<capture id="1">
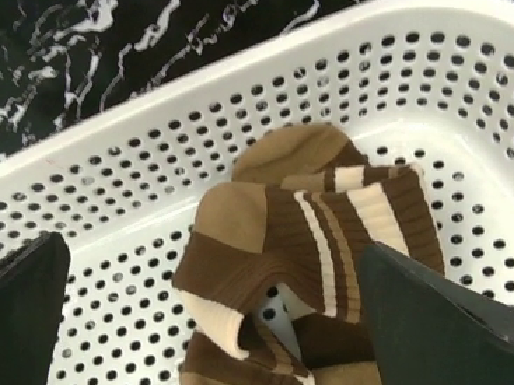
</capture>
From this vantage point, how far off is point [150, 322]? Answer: It's roughly 31.2 cm from the lens.
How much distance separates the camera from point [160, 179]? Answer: Point [160, 179] sits about 31.9 cm away.
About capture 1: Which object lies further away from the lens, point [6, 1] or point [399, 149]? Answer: Point [6, 1] is the farther one.
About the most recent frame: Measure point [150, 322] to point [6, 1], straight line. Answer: Close to 31.0 cm.
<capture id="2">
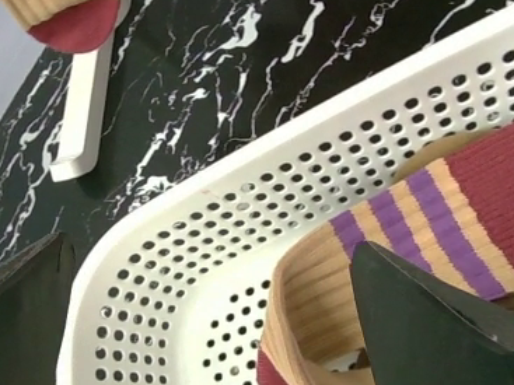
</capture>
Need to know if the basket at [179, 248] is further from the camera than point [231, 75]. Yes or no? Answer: no
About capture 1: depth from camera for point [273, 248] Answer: Estimated at 29.3 cm.
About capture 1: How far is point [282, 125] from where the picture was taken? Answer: It's about 31.2 cm away.
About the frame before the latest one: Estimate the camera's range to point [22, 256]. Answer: Maybe 12.4 cm.
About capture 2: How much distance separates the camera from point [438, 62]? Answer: Maybe 25.2 cm.
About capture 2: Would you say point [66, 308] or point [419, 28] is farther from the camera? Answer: Point [419, 28] is the more distant one.
